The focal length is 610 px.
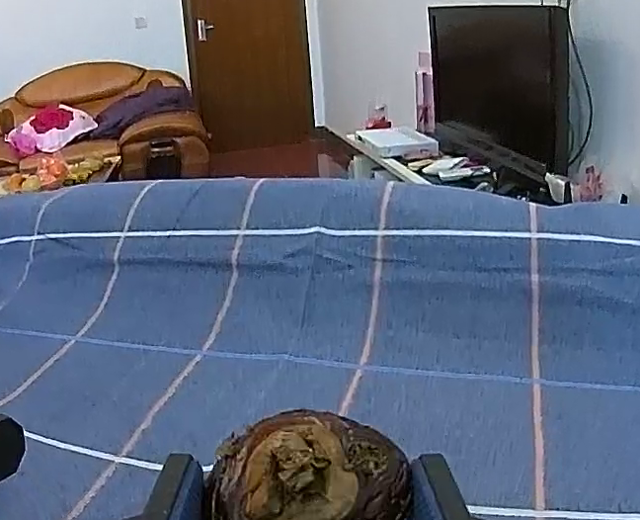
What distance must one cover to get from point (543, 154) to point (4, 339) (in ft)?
4.85

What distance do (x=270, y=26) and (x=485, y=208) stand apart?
13.854ft

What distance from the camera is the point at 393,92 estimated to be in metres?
3.01

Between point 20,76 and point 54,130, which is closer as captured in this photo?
point 54,130

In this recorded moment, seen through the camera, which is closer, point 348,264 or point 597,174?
point 348,264

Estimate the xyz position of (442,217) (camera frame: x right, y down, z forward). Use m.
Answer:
(0.072, -0.025, 0.350)

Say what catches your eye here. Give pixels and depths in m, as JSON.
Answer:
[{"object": "dark wrinkled fruit", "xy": [306, 515], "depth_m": 0.101}]

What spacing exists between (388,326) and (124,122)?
10.968 feet

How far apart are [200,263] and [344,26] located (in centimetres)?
358.9

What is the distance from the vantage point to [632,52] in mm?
1289

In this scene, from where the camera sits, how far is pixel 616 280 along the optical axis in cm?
30.4

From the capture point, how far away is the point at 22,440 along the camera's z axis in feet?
0.52

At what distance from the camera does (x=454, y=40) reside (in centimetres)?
188.7

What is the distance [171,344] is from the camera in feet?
1.11

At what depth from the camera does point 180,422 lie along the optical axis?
27.1 centimetres

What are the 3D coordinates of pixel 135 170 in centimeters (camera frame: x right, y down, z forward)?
(-95.8, -47.8, 305.8)

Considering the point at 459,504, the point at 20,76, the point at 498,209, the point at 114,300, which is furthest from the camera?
the point at 20,76

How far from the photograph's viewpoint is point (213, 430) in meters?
0.26
